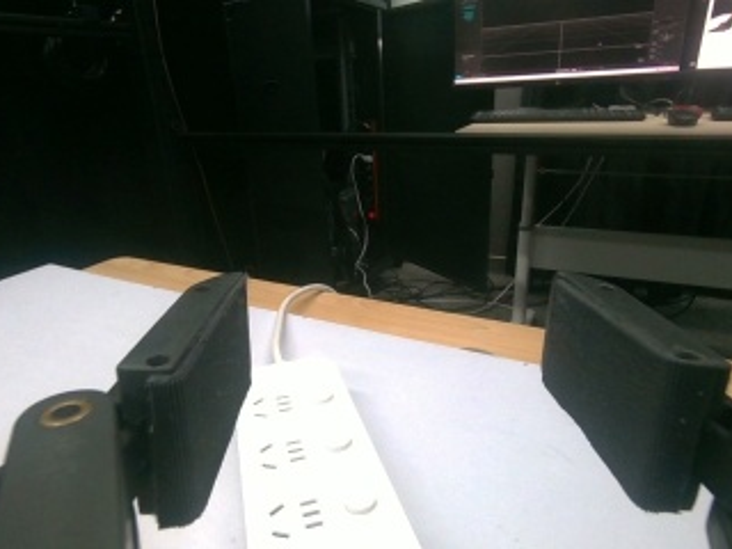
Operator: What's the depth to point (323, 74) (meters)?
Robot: 1.850
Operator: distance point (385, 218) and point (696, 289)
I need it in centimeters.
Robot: 128.7
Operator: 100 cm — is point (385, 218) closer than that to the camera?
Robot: No
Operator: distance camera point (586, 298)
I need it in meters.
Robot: 0.092
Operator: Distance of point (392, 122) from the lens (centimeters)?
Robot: 217.4
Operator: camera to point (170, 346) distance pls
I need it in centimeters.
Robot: 7.2
